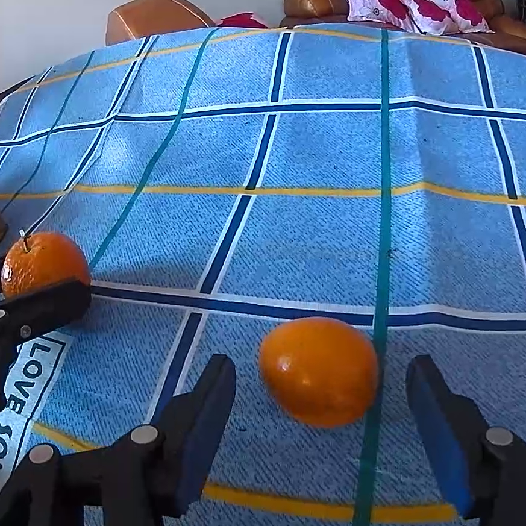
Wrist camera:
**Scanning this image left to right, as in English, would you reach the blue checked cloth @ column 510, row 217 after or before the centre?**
After

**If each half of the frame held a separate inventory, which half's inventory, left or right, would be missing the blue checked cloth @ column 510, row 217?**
Left

